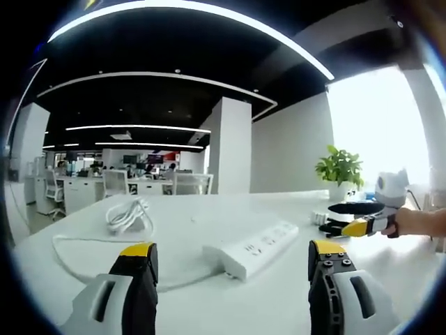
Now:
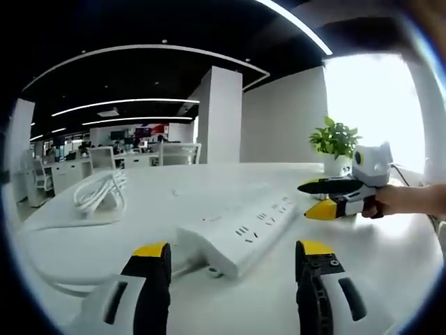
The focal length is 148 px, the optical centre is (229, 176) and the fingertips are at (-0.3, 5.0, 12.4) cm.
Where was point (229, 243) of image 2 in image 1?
[241, 255]
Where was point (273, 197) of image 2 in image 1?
[278, 224]
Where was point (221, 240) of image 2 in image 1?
[235, 252]
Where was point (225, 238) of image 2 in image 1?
[237, 251]
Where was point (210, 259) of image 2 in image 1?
[226, 265]
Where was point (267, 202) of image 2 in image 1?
[272, 227]
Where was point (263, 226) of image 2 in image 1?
[265, 245]
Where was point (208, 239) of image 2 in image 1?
[225, 251]
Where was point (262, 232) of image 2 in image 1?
[265, 249]
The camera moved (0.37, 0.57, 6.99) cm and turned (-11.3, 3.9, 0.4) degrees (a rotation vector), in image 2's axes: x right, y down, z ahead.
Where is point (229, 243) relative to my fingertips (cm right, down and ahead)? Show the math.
In image 1: (241, 255)
Lens distortion: too large to triangulate
Depth by eye ≈ 13.4 cm
Right of the camera ≈ 0.0 cm
Down from the camera ≈ 6.6 cm
Offset = (right, down, depth) - fingertips = (0.0, 6.6, 13.4) - (-0.3, 5.0, 12.4) = (0.3, 1.6, 1.0) cm
Between the fingers? maybe
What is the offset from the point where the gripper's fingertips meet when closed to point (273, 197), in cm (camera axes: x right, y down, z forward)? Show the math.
In image 1: (278, 224)
Lens distortion: small
Without the rotation = (278, 224) rotated by (11.3, -3.9, -0.4) degrees = (265, 192)
Shift in x = 265 - 273 = -8 px, too small to triangulate
Depth by eye ≈ 25.4 cm
Right of the camera ≈ 7.8 cm
Down from the camera ≈ 3.9 cm
Offset = (right, down, depth) - fingertips = (7.8, 3.9, 25.4) - (-0.3, 5.0, 12.4) = (8.1, -1.1, 13.0) cm
Between the fingers? no
